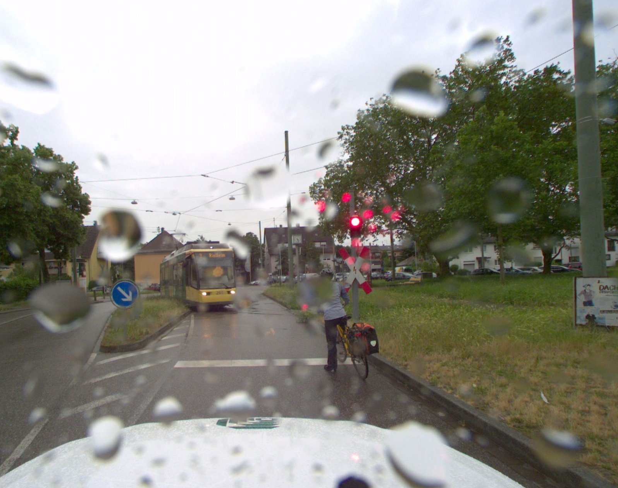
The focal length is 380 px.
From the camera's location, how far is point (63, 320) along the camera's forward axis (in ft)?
24.3

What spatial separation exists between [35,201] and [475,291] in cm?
2456

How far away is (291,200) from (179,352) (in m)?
19.6

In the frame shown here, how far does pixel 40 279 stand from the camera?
29424 mm

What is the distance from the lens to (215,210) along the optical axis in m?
23.6

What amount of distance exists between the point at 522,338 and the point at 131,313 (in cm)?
1102

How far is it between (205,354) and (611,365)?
703 cm

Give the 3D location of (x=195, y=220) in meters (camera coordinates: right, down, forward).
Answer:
(-2.82, -0.56, 8.89)

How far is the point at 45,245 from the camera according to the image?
27.7 metres

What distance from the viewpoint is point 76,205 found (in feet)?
93.0

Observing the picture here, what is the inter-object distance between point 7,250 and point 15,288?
40.2 feet

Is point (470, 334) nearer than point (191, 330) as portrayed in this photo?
Yes

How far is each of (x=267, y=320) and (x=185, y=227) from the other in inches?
197

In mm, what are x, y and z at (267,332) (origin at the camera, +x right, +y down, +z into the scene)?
(-1162, 2357, 9903)

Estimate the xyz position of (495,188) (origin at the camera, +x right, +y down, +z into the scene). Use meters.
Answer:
(10.06, -2.96, 23.63)

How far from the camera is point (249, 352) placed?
23.7 ft

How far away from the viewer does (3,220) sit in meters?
18.5

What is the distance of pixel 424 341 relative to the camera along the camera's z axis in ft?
23.4

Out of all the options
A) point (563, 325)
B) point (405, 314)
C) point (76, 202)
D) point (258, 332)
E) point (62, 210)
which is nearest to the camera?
point (563, 325)

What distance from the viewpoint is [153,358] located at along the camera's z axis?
8035 millimetres

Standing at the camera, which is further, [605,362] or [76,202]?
[76,202]

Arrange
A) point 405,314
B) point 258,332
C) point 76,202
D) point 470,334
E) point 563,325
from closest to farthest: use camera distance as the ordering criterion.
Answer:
point 470,334 → point 563,325 → point 405,314 → point 258,332 → point 76,202

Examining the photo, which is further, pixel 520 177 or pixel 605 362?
pixel 520 177
